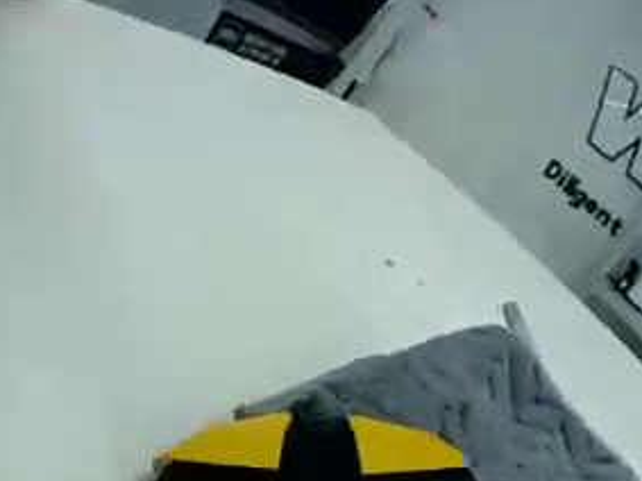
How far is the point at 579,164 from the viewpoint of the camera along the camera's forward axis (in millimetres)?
2253

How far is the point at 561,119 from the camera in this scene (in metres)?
2.289

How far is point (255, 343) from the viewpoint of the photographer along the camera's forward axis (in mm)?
226

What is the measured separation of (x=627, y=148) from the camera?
2103mm

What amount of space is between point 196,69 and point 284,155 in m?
0.178

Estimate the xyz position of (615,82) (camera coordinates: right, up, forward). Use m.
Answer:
(1.579, 0.799, 2.102)

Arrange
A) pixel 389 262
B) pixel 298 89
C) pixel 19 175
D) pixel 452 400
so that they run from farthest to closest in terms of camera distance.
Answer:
pixel 298 89, pixel 389 262, pixel 19 175, pixel 452 400

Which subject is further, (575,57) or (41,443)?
(575,57)

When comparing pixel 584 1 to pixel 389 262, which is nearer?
pixel 389 262

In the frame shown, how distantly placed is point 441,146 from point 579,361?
7.425 feet

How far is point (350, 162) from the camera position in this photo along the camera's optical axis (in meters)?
0.597

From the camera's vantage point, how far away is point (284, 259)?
30.7cm

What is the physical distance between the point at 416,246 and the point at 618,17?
2.483 meters

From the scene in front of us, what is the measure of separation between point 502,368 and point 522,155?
2485 millimetres

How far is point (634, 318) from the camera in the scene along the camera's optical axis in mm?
1696

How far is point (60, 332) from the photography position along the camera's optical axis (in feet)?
0.519

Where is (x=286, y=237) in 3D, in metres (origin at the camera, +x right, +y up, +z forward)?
(-0.023, 0.002, 0.333)

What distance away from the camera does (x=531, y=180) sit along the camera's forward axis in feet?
7.881

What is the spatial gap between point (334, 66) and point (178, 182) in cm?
243.0

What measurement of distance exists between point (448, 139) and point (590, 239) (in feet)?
3.214

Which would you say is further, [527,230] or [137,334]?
[527,230]

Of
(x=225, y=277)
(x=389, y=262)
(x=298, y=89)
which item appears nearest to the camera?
(x=225, y=277)

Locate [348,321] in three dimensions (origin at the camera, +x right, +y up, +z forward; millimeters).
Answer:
(17, -50, 293)
